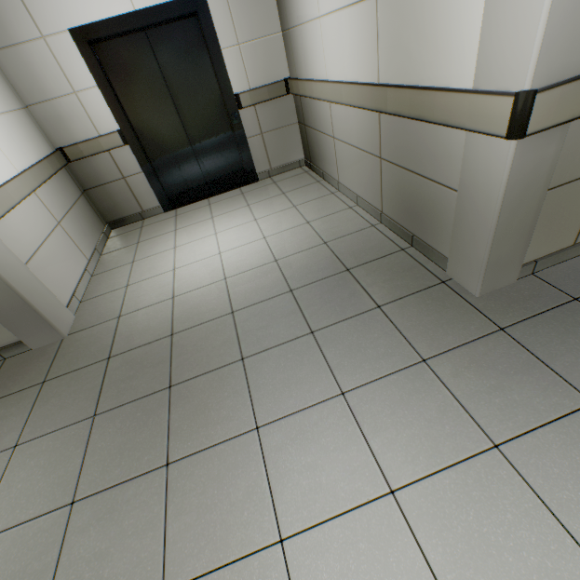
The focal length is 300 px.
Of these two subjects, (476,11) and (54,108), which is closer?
(476,11)

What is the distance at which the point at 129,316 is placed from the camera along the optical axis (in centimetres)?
265

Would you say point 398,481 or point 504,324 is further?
point 504,324

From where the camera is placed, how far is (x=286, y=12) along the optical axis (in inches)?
132

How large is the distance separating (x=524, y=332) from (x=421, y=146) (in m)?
1.31

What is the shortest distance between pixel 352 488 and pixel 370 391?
48 centimetres

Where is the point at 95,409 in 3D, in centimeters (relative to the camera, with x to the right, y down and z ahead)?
(-128, 78, 194)

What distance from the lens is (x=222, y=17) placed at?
3.46m

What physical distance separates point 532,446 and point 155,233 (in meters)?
4.14

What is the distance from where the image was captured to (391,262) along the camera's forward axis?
242 centimetres

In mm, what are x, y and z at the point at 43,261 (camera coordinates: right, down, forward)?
(-2265, -261, 2726)

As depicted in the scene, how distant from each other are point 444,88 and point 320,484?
2071 millimetres

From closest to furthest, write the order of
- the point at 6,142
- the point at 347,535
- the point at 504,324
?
the point at 347,535, the point at 504,324, the point at 6,142

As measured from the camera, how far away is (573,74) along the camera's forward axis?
125 centimetres

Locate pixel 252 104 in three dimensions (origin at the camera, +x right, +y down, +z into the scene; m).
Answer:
(-0.50, -2.46, 3.99)

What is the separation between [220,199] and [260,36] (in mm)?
2012

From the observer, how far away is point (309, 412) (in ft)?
5.26

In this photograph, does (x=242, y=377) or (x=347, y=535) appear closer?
(x=347, y=535)

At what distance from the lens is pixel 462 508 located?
3.83ft

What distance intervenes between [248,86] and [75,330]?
3535 mm

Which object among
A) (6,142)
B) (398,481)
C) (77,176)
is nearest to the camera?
(398,481)

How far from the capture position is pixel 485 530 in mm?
1107

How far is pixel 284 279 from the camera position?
101 inches
